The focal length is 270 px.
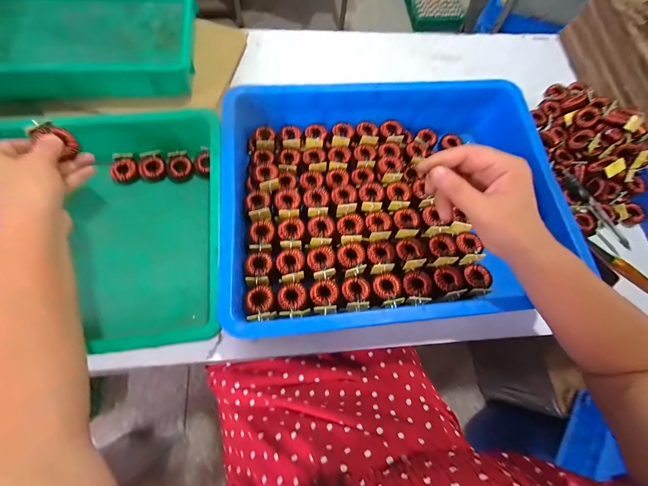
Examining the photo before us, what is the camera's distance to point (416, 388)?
457 millimetres

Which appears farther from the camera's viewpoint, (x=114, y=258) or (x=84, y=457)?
(x=114, y=258)

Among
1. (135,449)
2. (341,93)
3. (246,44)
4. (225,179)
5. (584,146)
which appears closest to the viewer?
(225,179)

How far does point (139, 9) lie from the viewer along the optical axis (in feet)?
1.591

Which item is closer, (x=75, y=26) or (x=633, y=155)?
(x=633, y=155)

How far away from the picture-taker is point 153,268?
36.9 centimetres

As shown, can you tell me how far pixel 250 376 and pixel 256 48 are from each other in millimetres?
596

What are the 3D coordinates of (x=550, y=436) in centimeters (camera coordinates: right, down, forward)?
(56.1, 48.1, 68.1)

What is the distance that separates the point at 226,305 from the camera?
0.929ft

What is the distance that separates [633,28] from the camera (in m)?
0.439

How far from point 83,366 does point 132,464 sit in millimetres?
918

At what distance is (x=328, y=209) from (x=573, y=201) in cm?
40.3

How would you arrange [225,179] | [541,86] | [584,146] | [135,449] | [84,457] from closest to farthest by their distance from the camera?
[84,457], [225,179], [584,146], [541,86], [135,449]

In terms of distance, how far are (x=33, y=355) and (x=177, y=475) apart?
944mm

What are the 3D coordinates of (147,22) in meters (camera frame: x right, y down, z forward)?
(-0.309, -0.387, 0.482)

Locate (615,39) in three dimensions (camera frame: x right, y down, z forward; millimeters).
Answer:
(498, -348, 470)

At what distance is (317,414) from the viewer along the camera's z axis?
38.7 centimetres

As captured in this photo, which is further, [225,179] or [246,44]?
[246,44]

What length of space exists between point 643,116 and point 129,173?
794mm

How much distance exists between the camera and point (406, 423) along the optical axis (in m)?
0.376

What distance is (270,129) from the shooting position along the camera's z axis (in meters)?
0.419

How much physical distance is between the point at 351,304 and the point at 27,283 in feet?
0.924

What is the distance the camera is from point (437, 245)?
357 mm
